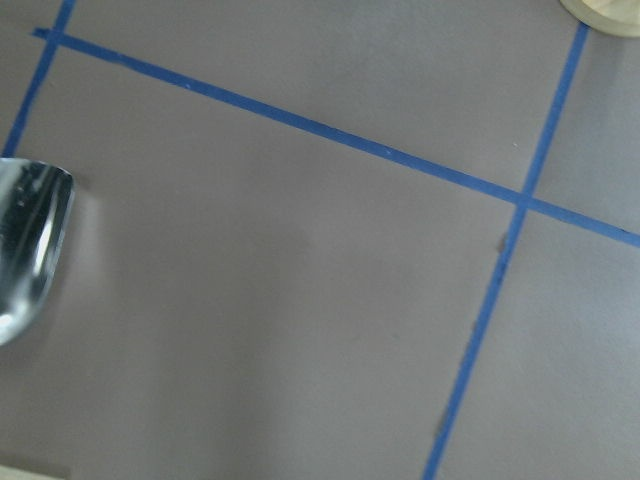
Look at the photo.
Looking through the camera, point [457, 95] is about 0.380 meters away.
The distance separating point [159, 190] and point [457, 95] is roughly 0.254 meters.
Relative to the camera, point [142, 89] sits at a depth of 0.369 meters.
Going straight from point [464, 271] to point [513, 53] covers 0.186 meters.
